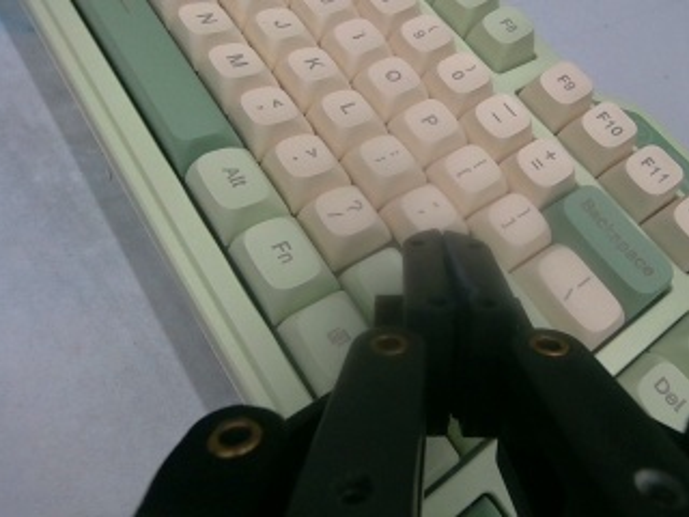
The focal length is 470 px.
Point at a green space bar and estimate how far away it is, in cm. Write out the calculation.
Pixel: (184, 117)
Edges: (129, 91), (184, 57)
Size in pixels = √((184 − 129)² + (91 − 57)²) = 65 px
Real size ≈ 1.7 cm
Distance = focal length × real size / size in pixels = 470 × 1.7 / 65 = 12.3 cm
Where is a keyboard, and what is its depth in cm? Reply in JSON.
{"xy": [319, 126], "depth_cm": 12.9}
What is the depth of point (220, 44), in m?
0.132
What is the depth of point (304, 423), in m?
0.067
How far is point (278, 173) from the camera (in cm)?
11.7
